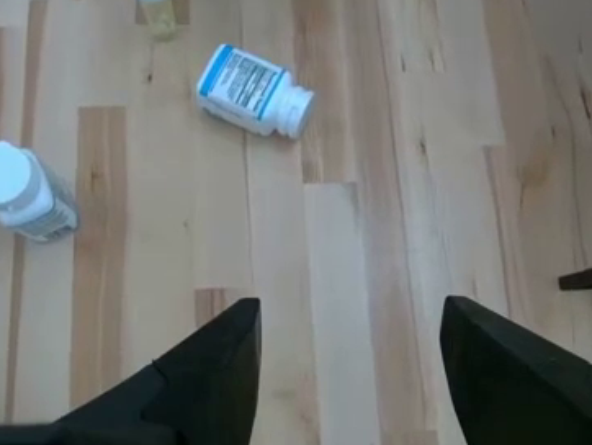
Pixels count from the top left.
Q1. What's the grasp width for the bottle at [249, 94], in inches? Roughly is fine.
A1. Maybe 2in.

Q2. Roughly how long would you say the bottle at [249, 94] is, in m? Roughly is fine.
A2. Around 0.09m long.

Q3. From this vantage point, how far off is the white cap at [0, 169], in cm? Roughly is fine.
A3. Its depth is about 33cm.

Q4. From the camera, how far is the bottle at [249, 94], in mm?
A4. I'd estimate 399mm.

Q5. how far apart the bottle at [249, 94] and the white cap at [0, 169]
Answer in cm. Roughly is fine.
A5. The distance is about 18cm.

